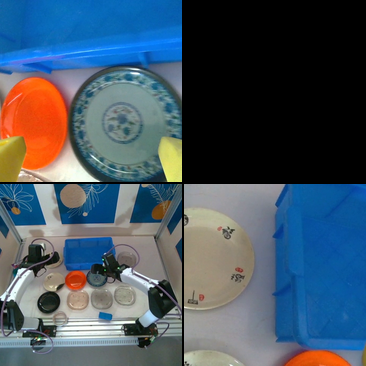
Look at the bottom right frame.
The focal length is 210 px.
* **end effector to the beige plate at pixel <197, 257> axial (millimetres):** 206
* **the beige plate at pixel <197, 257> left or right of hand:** left
